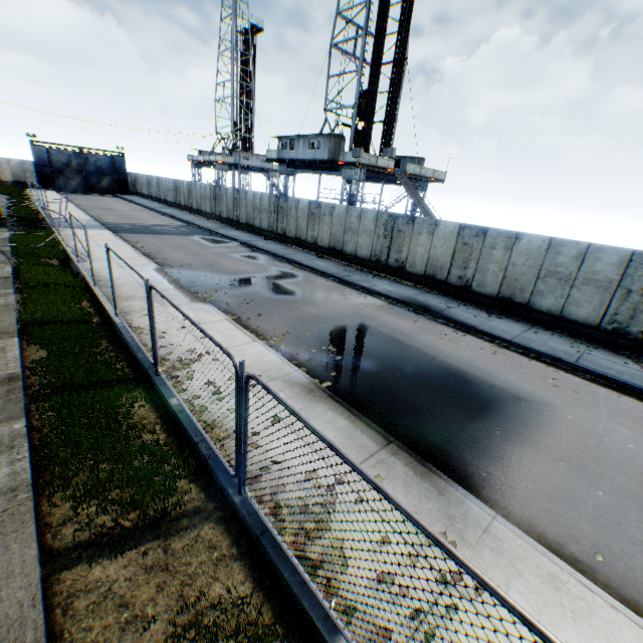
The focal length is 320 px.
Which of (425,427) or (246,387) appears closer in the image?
(246,387)

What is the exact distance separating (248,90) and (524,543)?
62770 mm

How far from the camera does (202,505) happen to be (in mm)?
4648

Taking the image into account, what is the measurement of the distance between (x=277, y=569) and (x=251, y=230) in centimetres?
2735

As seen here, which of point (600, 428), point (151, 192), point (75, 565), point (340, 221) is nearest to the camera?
point (75, 565)

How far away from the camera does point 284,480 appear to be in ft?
16.3

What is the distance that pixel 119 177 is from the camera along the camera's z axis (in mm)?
50281

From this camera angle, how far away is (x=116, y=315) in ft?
32.1

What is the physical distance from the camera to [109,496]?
4.48m

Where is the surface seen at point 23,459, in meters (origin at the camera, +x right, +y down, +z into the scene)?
(-4.48, 2.08, 4.84)

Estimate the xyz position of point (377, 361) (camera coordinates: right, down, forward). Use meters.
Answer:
(1.61, 1.15, 9.29)

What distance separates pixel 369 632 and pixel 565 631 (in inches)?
86.9

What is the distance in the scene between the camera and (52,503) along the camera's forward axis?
4355 millimetres

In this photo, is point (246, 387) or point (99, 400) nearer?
point (246, 387)

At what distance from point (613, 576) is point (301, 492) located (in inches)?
172

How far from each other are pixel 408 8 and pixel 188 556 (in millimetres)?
36543

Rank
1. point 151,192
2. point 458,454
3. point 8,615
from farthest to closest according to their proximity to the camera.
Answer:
point 151,192
point 458,454
point 8,615

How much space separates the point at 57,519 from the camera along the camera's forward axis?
167 inches

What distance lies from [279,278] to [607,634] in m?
14.8

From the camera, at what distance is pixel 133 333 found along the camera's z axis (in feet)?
27.9

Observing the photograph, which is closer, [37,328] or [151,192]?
[37,328]

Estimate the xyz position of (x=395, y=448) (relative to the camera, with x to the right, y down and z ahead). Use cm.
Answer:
(135, 232, 586)

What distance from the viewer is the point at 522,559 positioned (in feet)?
13.9
